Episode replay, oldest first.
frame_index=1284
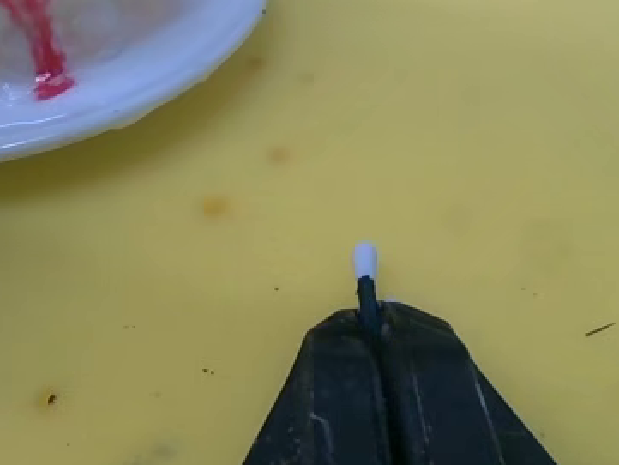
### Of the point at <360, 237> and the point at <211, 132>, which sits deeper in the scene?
point at <211, 132>

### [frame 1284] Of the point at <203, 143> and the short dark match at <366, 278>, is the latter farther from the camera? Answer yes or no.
No.

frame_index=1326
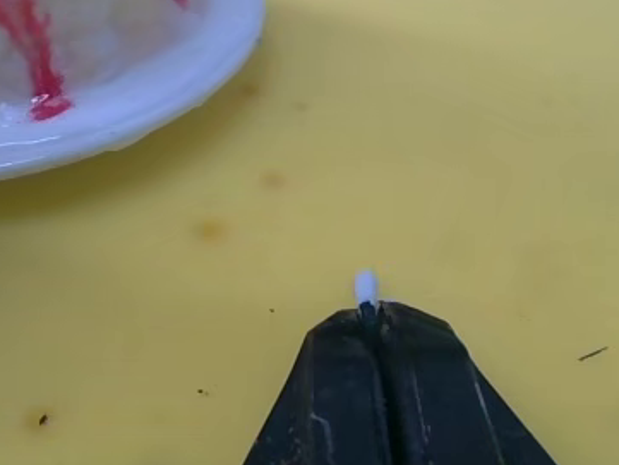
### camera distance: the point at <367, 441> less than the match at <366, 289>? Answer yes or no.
Yes.

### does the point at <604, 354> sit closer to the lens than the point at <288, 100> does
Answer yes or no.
Yes.

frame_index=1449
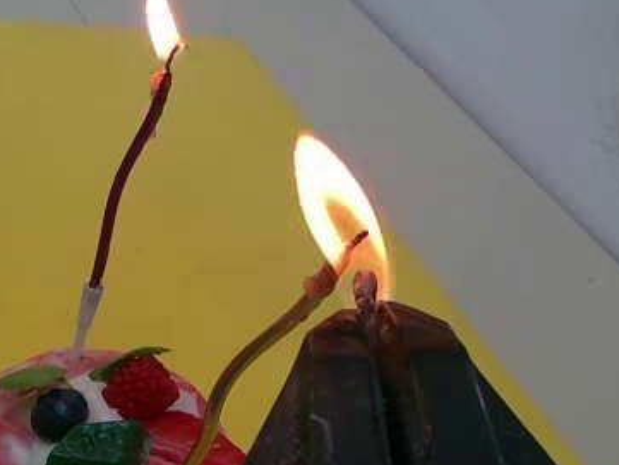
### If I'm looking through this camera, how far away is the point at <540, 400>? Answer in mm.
418

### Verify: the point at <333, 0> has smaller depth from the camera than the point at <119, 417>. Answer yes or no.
No.

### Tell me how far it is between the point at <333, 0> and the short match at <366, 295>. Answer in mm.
722

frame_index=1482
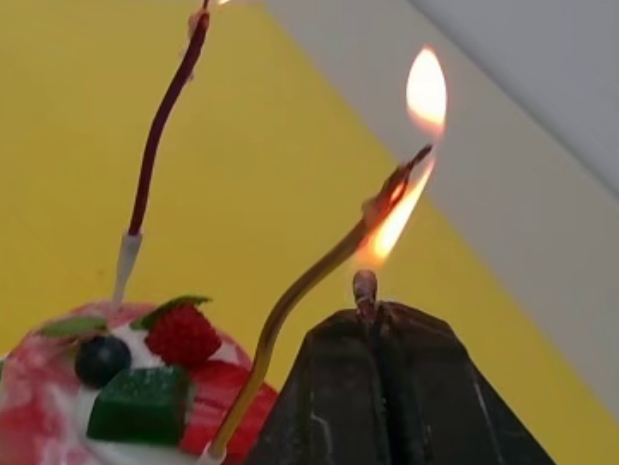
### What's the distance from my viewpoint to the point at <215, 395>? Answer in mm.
170

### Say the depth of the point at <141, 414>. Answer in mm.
158

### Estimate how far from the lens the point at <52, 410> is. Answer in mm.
163

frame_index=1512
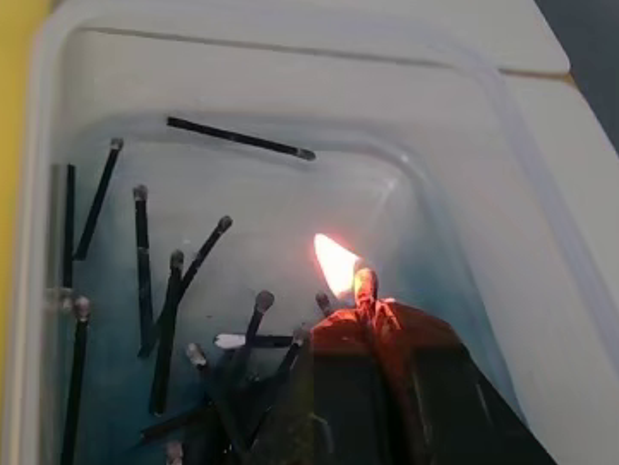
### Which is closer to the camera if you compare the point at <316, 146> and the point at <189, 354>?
point at <189, 354>

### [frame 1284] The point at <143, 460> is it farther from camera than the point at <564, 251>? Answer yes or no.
No.

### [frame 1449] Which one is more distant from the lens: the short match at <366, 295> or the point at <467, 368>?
short match at <366, 295>

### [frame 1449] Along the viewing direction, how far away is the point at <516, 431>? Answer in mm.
69

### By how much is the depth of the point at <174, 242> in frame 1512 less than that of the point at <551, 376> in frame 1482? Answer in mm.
197

